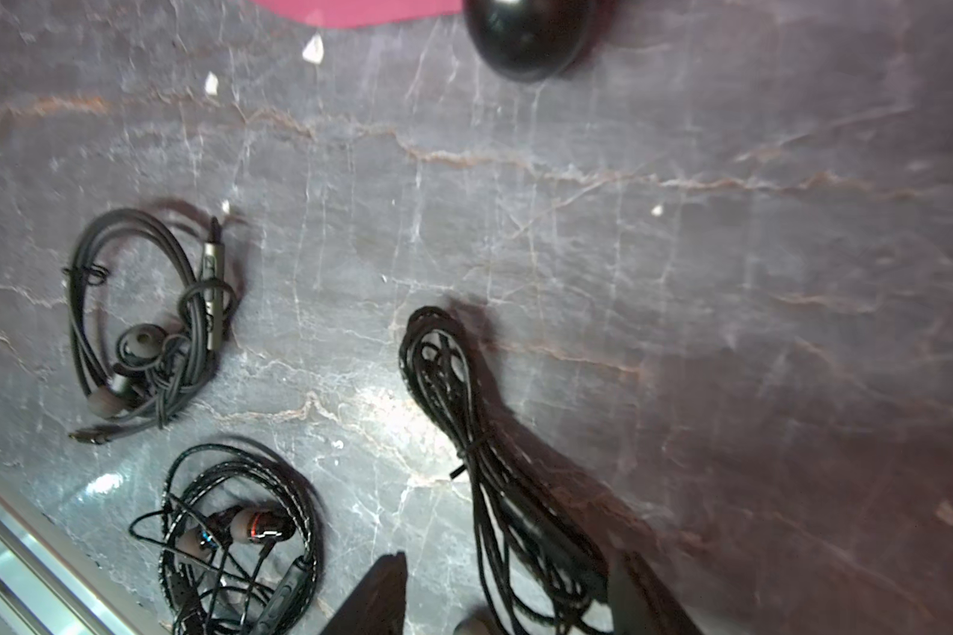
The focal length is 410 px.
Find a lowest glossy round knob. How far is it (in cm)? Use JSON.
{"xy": [528, 30], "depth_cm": 8.8}
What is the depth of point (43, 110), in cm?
18.7
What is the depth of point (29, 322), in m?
0.20
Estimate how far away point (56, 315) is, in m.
0.19
